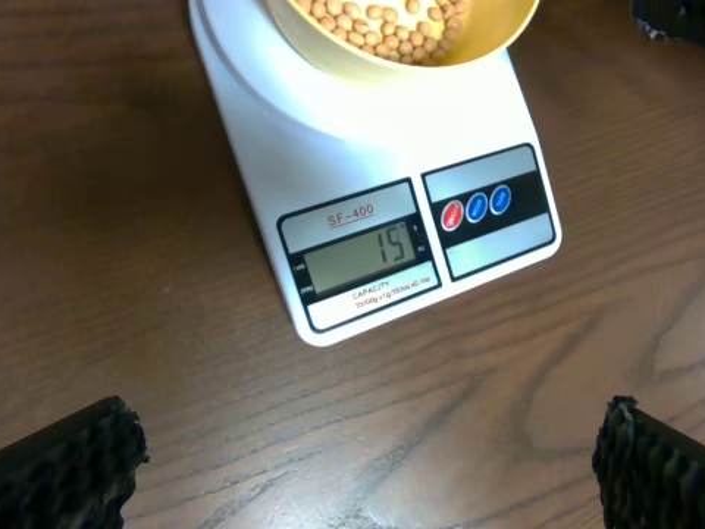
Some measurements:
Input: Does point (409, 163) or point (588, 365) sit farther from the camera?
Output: point (588, 365)
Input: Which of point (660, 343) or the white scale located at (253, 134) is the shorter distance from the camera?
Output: the white scale located at (253, 134)
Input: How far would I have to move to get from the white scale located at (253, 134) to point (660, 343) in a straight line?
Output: 264 millimeters
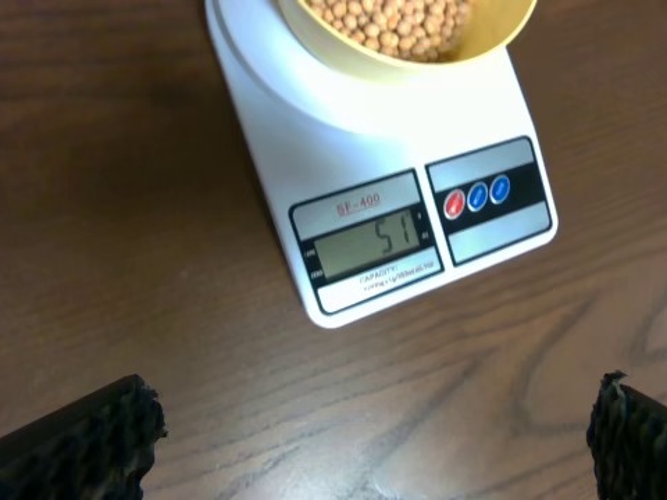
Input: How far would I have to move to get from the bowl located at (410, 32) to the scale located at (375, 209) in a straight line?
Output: 82 millimeters
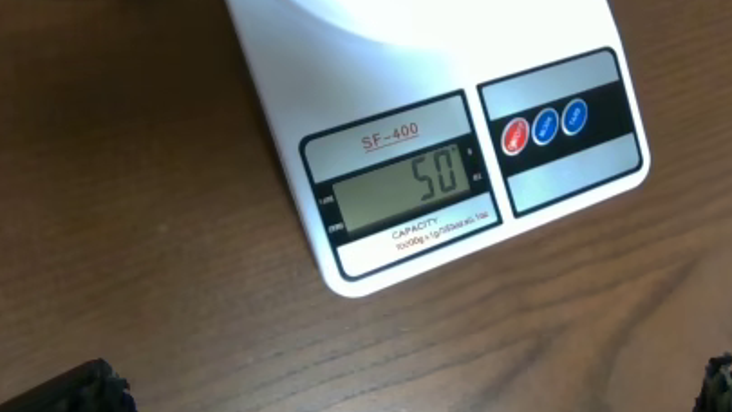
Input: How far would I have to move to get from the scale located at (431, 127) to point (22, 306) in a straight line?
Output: 155 millimeters
